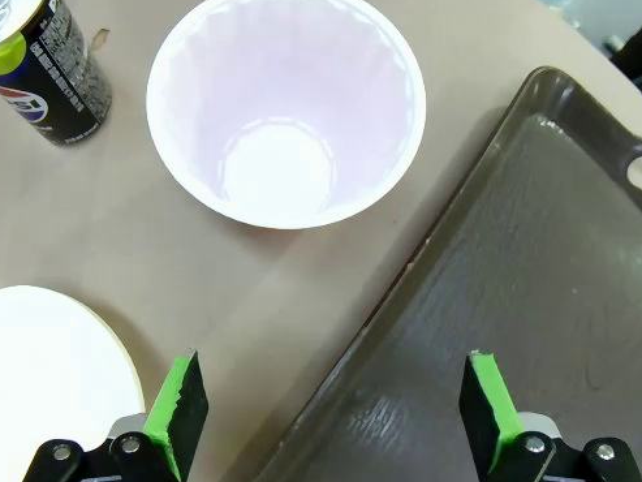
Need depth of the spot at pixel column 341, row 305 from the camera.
9.9in.

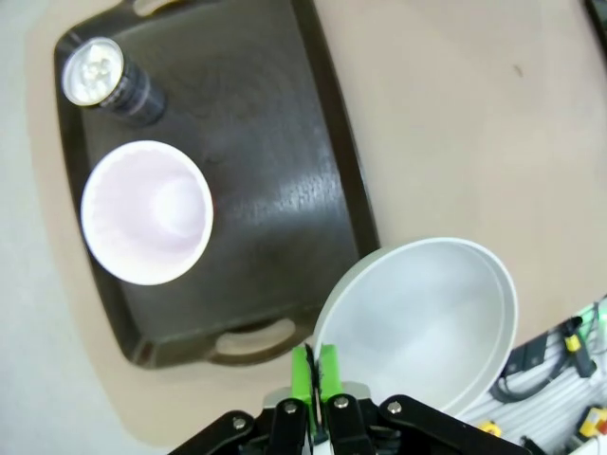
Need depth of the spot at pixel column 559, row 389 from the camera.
22.7in.

